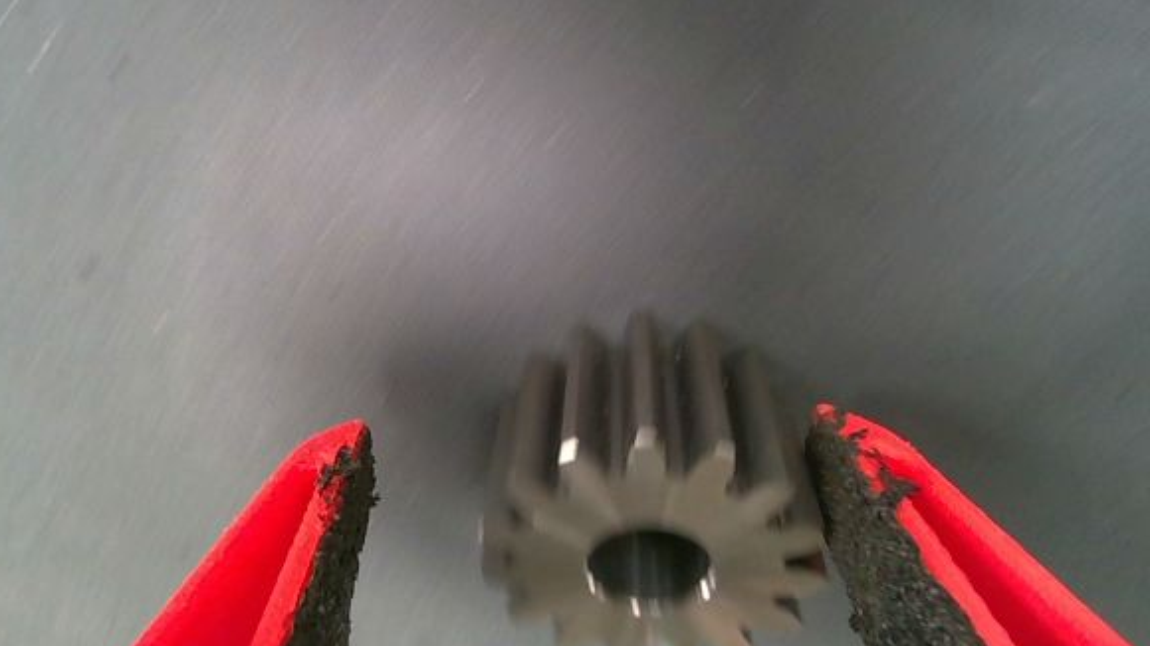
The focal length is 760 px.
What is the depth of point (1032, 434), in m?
0.103
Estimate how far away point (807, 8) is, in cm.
7.9
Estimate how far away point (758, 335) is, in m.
0.099
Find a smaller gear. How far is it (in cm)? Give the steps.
Location: (645, 536)
Opposite edges: (495, 472), (817, 514)
Apparent size = sqrt((817 - 495)^2 + (514 - 472)^2) = 325 px
True size ≈ 3.7 cm
Distance = focal length * true size / apparent size = 760 * 3.7 / 325 = 8.7 cm
